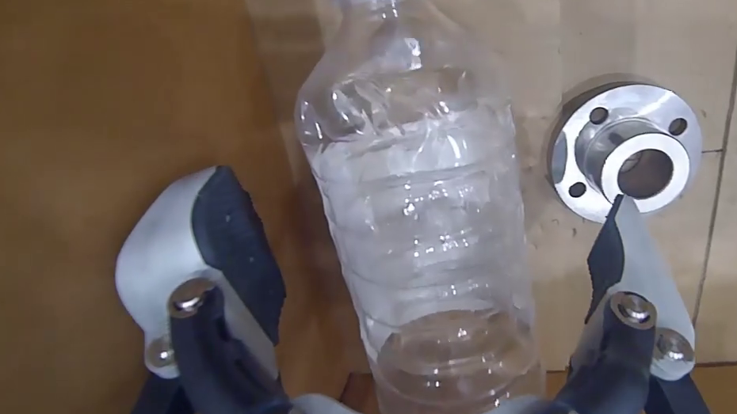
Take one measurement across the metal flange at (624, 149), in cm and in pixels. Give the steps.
Real size ≈ 5.8 cm
Edges: (549, 164), (700, 135)
Apparent size = sqrt((700 - 549)^2 + (164 - 135)^2) = 154 px
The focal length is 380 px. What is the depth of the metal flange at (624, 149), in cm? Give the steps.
Depth = focal length * real size / apparent size = 380 * 5.8 / 154 = 14.3 cm
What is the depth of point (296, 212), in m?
0.176
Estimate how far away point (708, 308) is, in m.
0.167
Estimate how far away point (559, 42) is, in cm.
13.8
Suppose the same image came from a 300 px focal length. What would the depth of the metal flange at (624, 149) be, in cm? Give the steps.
Depth = focal length * real size / apparent size = 300 * 5.8 / 154 = 11.3 cm
